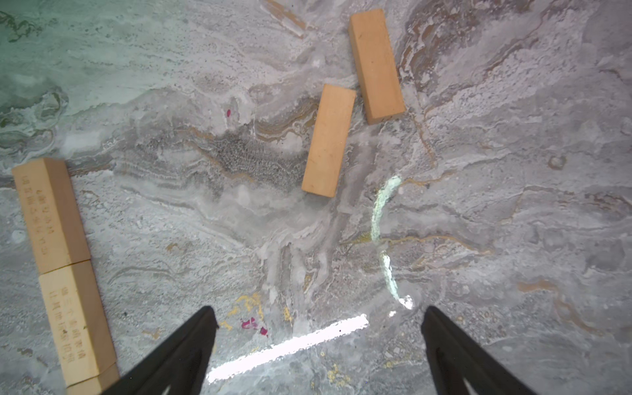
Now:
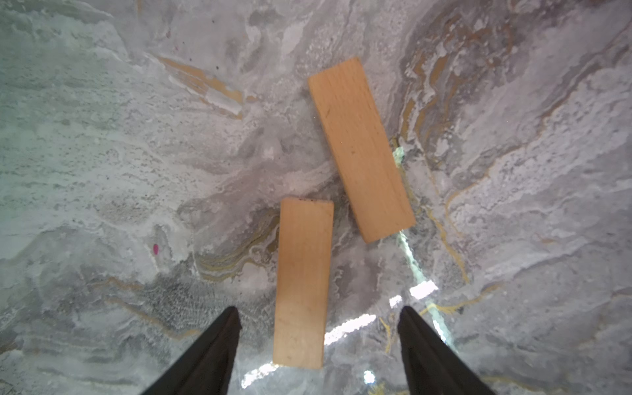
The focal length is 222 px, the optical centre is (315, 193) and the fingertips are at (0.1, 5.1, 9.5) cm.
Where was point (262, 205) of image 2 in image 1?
[306, 95]
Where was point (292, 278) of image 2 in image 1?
[323, 133]
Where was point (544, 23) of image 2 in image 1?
[491, 17]
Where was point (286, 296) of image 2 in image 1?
[318, 144]
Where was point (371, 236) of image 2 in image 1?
[376, 113]
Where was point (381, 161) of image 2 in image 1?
[388, 69]
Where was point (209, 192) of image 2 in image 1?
[273, 81]
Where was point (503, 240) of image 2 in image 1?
[458, 143]
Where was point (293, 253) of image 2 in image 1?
[326, 118]
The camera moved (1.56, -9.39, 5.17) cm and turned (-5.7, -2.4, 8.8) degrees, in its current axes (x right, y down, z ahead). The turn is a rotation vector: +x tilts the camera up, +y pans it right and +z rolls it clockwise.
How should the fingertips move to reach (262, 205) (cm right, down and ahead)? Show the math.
Match in image 1: (306, 95)
Lens distortion: small, but non-square pixels can throw off triangulation
Depth ≈ 11.7 cm
Right of the camera = (x - centre x) * depth / focal length = (262 - 315) * 11.7 / 222 = -2.8 cm
Down from the camera = (y - centre y) * depth / focal length = (205 - 193) * 11.7 / 222 = 0.6 cm
Offset = (right, down, depth) - fingertips = (-2.8, 0.6, 11.7) - (0.1, 5.1, 9.5) = (-2.9, -4.5, 2.2) cm
Is that point where the fingertips would close? no
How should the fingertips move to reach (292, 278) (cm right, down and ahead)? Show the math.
Match in image 1: (323, 133)
Lens distortion: small
With the camera's turn undone = (323, 133) rotated by (5.7, 2.4, -8.8) degrees = (321, 107)
Shift in y = 107 - 278 = -171 px
Pixels from centre = 107 - 193 = -86 px
Depth = (focal length * move down - pixels from centre * move ahead) / shift = (222 * (-9.39) - (-86) * 5.17) / (-171) = (-2084.58 - (-444.62)) / (-171) = -1639.96 / (-171) = 9.6 cm
Right of the camera ≈ -1.0 cm
Down from the camera ≈ 3.4 cm
Offset = (right, down, depth) - fingertips = (-1.0, 3.4, 9.6) - (0.1, 5.1, 9.5) = (-1.1, -1.7, 0.1) cm
Is that point where the fingertips would close? maybe
